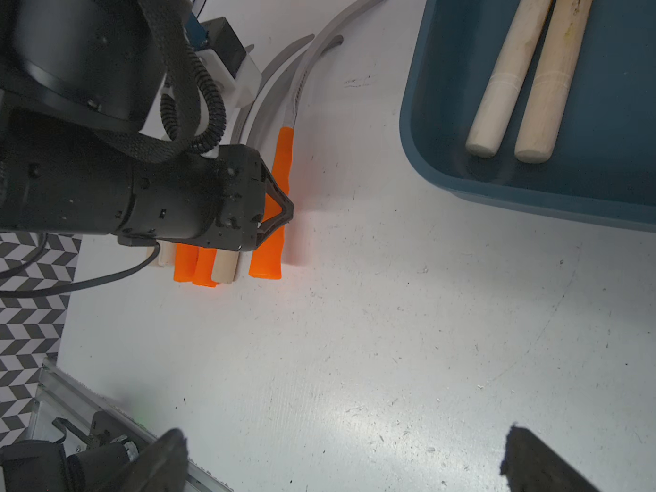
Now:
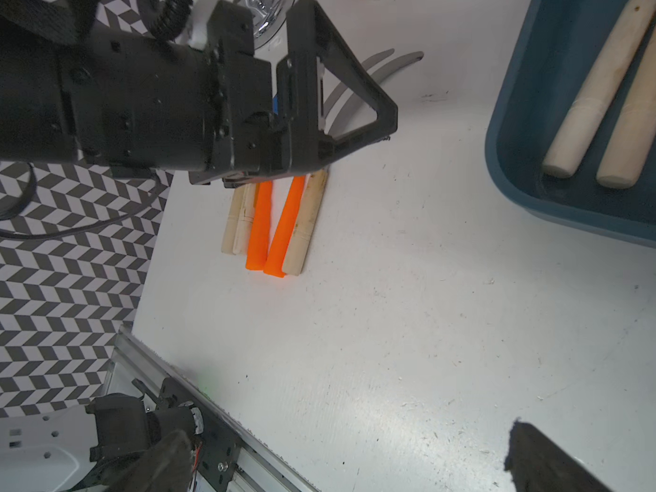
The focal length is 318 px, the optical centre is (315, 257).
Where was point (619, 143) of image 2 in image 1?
[533, 116]
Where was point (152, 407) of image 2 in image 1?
[80, 448]
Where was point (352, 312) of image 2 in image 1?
[290, 316]
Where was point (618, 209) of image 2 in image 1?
[537, 184]
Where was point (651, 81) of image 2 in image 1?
[557, 51]
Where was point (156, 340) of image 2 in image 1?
[84, 371]
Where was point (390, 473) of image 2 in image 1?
[339, 486]
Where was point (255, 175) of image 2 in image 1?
moved
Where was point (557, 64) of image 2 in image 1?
[470, 40]
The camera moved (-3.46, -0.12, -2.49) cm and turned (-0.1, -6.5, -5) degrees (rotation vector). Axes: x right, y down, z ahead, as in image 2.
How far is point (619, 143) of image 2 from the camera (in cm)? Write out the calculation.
Same point in image 1: (533, 116)
Lens distortion: small, but non-square pixels can throw off triangulation
Estimated depth ≈ 22.9 cm
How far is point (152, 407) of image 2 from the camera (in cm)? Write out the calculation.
Same point in image 1: (80, 448)
Lens distortion: small, but non-square pixels can throw off triangulation
Estimated depth ≈ 50.2 cm
